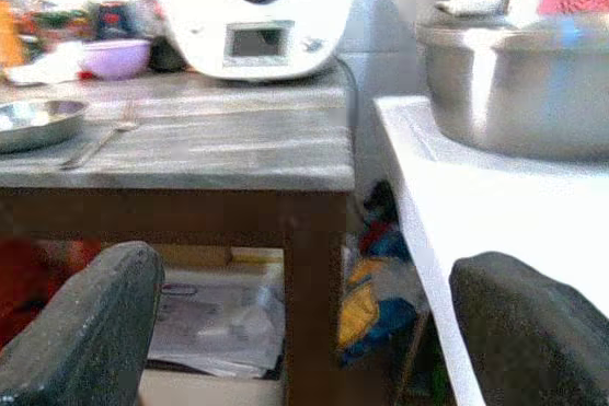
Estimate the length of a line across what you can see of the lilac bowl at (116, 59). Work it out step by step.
Actual size ≈ 12.4 cm
Endpoints: (83, 59), (148, 59)
Apparent size = 148 − 83 = 65 px
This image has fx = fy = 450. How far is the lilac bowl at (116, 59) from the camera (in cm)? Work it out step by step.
Depth = focal length × actual size / apparent size = 450 × 12.4 / 65 = 85.8 cm
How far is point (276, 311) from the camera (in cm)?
95.3
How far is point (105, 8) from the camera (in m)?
0.96
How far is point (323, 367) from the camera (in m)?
0.54
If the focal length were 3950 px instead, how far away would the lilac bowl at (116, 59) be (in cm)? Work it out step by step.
Depth = focal length × actual size / apparent size = 3950 × 12.4 / 65 = 753.5 cm
